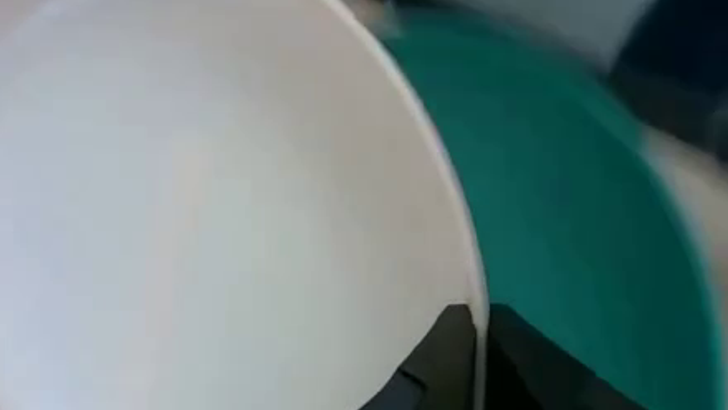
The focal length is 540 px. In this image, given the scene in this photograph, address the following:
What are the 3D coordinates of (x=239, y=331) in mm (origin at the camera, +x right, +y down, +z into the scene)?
(-32, 33, 140)

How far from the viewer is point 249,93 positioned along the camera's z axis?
0.427ft

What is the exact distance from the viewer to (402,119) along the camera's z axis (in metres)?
0.111

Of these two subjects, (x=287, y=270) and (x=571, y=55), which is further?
(x=571, y=55)

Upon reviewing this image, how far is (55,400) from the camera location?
15.8 centimetres

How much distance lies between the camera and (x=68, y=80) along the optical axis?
0.478 ft

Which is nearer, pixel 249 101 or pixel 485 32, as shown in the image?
pixel 249 101

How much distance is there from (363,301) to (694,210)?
0.120 metres

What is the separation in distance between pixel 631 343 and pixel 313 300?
10.6 centimetres

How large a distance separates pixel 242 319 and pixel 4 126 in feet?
0.270

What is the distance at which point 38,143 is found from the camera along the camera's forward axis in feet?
0.496

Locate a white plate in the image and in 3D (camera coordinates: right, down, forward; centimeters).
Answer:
(164, 224), at (-5.2, 0.5, 14.5)

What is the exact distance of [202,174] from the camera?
0.139m

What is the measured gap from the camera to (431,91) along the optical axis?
0.747ft

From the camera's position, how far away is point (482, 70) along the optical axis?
22.1 centimetres

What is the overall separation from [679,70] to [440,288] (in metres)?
0.139

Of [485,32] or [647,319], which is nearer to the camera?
[647,319]

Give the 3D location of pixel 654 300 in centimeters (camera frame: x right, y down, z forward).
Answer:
(9.4, 3.1, 16.4)
